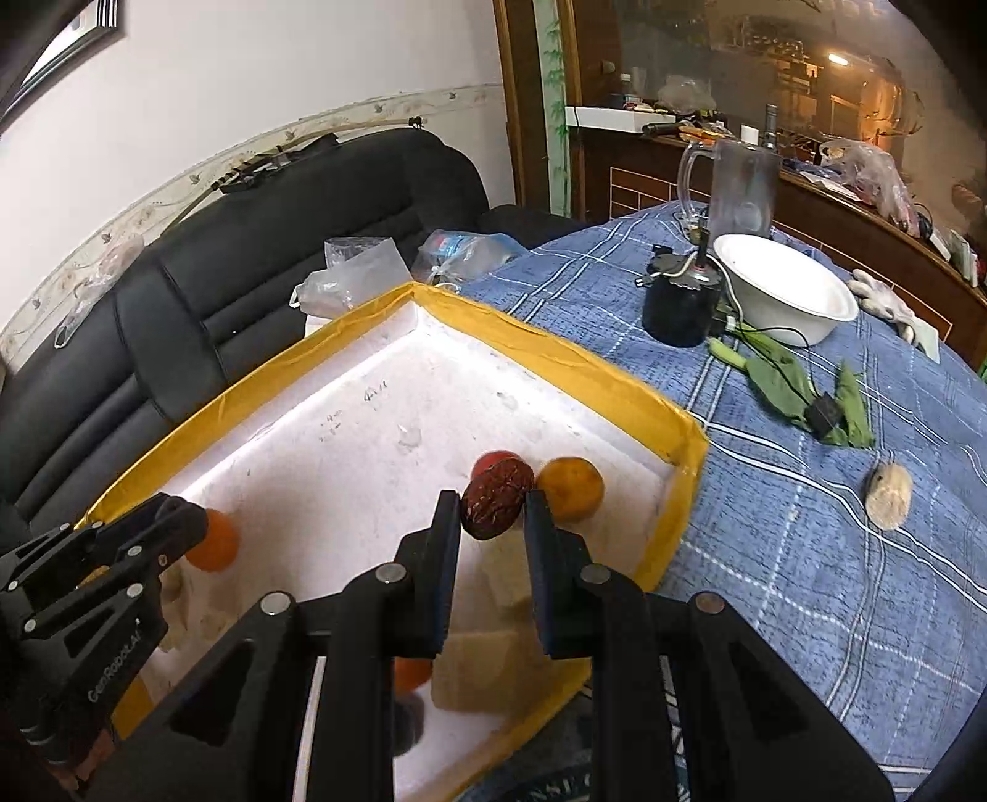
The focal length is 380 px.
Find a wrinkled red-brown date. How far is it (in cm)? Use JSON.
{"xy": [491, 505], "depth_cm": 11.6}
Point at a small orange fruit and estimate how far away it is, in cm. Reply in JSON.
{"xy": [217, 549], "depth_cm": 13.6}
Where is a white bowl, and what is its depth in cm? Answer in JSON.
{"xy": [783, 288], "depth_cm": 25.0}
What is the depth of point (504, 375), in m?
0.22
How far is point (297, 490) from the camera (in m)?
0.18
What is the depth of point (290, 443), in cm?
19.9
